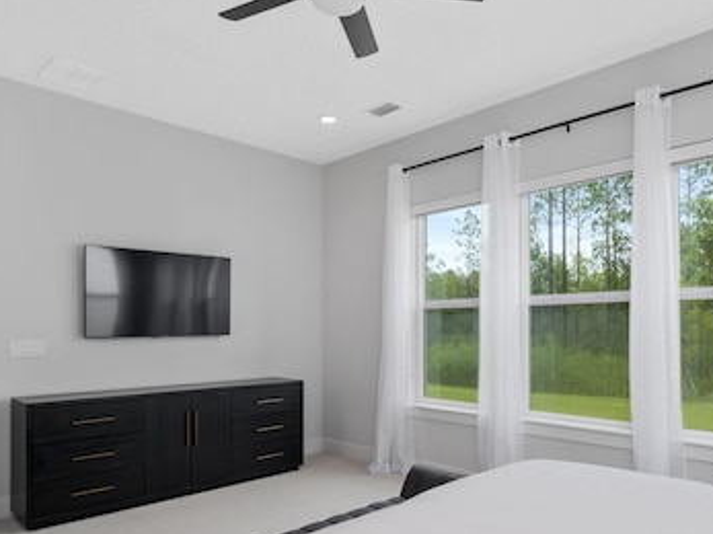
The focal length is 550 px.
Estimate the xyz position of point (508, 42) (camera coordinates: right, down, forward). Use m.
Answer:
(0.90, -1.31, 3.45)

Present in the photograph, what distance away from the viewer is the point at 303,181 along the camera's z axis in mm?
5646

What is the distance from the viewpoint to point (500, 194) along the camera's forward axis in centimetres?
419

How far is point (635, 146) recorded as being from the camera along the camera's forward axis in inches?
138

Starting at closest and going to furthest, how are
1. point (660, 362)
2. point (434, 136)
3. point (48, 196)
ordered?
point (660, 362)
point (48, 196)
point (434, 136)

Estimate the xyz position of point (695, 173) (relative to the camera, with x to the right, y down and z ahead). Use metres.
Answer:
(2.06, -0.55, 3.46)

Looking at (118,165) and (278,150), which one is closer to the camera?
(118,165)

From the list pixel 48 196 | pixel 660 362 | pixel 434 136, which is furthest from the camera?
pixel 434 136

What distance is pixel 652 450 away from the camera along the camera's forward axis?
10.4 feet

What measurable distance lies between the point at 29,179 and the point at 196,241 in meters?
1.32

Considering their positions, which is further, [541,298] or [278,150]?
[278,150]

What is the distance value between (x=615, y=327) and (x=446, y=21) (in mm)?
2212

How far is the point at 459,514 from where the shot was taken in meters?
1.67

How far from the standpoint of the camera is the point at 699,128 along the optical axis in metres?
3.37

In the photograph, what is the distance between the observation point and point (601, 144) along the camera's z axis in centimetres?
379

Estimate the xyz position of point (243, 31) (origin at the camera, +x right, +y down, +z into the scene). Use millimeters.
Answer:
(-644, -1311, 3280)

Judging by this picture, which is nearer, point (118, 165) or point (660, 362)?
point (660, 362)

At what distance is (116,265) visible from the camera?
13.8 feet

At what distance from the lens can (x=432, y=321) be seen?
4.92m

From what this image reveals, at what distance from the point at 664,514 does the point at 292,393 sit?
3419 mm

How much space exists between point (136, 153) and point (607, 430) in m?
4.01

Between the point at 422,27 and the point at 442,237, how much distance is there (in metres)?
2.01

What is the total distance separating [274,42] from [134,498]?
312 cm
